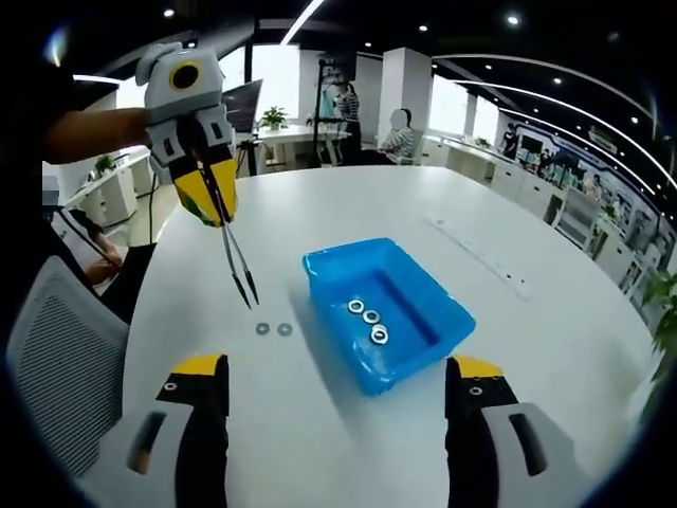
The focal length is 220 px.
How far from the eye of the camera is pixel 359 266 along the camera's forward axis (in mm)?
298

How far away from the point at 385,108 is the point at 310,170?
3937 mm

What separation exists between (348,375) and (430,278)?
13.4 centimetres

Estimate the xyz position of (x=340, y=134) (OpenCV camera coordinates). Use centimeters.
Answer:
(0.5, -123.8, 199.8)

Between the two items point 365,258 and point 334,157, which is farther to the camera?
point 334,157

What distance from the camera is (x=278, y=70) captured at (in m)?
2.847

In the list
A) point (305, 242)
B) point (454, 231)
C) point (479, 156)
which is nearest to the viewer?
point (305, 242)

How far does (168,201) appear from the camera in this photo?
240.4 cm

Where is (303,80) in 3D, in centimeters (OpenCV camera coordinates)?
(-67.6, -329.1, 314.0)

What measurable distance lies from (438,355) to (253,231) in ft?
1.193

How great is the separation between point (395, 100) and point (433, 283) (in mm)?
4349

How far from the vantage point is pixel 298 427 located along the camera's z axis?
14.8cm

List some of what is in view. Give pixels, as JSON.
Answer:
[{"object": "tweezers", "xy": [239, 287]}]

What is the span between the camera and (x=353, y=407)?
0.543ft

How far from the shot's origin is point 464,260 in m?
0.354

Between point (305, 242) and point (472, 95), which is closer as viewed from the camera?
point (305, 242)

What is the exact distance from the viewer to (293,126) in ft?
9.816

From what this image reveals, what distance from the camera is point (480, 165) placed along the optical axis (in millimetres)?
2660
